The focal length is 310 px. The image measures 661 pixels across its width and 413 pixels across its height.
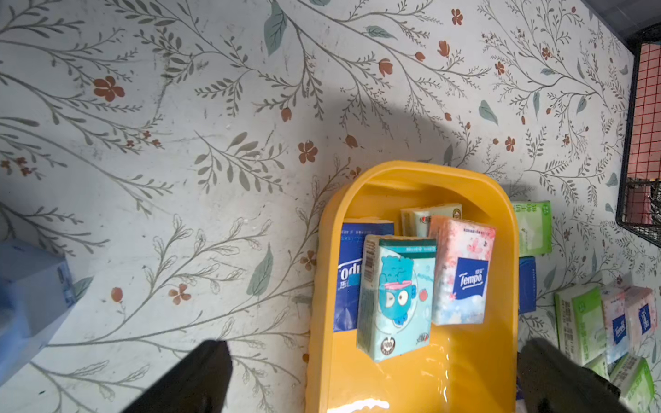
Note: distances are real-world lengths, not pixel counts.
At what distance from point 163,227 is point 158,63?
0.321 feet

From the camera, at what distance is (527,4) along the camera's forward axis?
1.066 feet

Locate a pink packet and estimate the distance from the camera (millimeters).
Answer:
(462, 272), 224 millimeters

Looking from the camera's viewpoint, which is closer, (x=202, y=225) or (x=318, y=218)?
(x=202, y=225)

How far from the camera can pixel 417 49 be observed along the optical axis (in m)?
0.274

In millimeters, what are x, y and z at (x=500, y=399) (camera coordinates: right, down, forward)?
(136, 143, 244)

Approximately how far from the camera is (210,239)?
221 millimetres

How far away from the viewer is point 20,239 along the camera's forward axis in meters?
0.191

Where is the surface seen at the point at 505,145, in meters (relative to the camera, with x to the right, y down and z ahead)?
(0.193, -0.062, 0.316)

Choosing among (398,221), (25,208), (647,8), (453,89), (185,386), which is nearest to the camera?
(185,386)

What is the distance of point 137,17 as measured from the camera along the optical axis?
20.2 centimetres

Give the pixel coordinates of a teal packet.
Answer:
[394,295]

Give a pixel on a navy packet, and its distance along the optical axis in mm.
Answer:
(348, 276), 219 mm

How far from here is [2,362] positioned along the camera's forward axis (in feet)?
0.487

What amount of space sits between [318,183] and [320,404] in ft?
0.441

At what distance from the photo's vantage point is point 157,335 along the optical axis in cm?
21.4

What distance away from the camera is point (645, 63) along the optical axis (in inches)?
15.55

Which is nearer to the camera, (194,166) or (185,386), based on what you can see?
(185,386)

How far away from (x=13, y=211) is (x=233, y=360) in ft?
0.482

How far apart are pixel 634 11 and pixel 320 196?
1.788 feet
